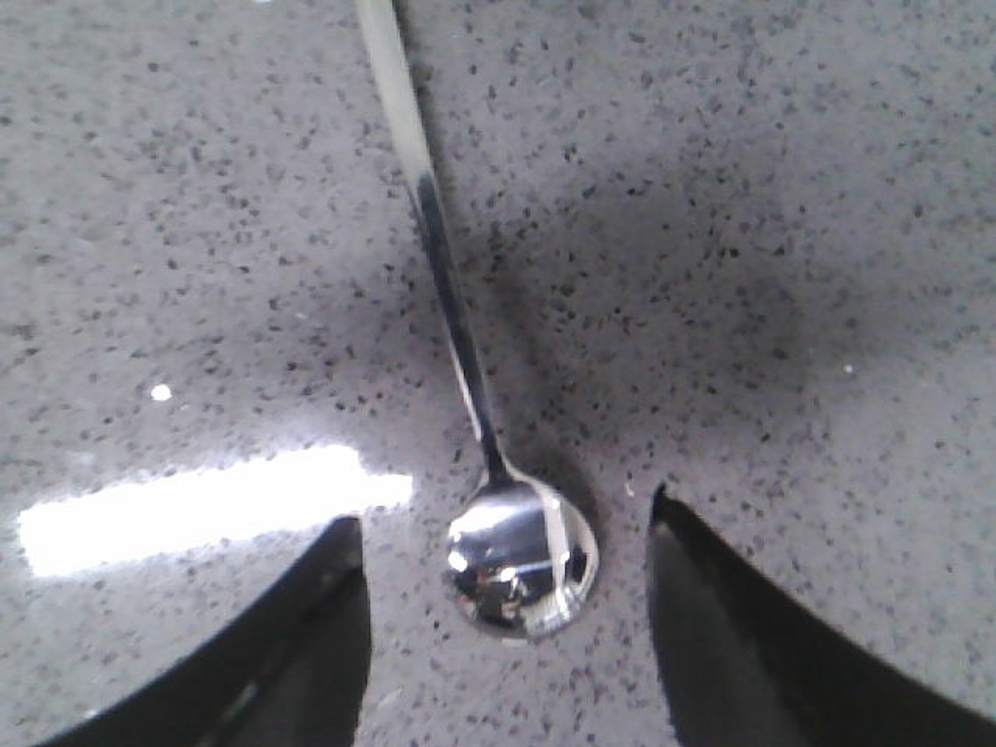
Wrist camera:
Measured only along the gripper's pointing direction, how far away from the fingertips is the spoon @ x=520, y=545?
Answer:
About 61 mm.
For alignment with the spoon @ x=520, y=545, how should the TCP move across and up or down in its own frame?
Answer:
Right: 3 mm, then down: 38 mm.
